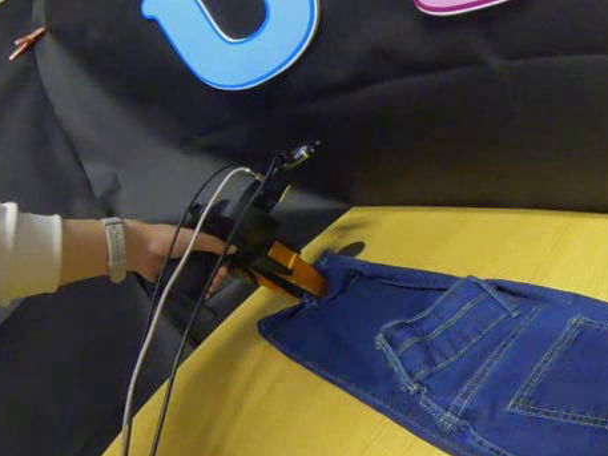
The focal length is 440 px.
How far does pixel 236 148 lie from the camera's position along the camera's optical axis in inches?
32.96

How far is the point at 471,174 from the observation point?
1.696 feet

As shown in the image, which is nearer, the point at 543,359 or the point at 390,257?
the point at 543,359

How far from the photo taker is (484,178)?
0.506 metres

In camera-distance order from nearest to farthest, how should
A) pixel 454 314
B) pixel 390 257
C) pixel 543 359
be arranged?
1. pixel 543 359
2. pixel 454 314
3. pixel 390 257

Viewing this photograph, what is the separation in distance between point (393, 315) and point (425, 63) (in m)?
0.322

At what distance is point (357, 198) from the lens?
2.416ft

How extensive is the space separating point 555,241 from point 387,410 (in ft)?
0.940

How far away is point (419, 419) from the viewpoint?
12.73 inches

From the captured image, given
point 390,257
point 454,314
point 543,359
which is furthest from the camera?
point 390,257

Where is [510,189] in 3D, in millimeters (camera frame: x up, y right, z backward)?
(63, 252, -491)

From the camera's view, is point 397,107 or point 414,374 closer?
point 414,374

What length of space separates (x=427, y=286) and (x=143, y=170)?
0.744 meters

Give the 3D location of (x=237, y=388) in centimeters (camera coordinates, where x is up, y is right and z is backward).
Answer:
(-22.9, -10.2, -53.1)

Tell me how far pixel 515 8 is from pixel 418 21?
10.6 centimetres

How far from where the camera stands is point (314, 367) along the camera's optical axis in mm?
474

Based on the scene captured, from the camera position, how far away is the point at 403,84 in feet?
1.532

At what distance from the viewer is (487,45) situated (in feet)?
1.177

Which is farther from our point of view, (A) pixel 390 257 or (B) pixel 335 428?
(A) pixel 390 257

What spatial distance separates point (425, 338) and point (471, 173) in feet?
0.841

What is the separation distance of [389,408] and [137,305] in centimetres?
71.9

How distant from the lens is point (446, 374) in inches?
13.54

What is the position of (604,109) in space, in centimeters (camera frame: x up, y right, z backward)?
(14.5, 26.0, -31.6)
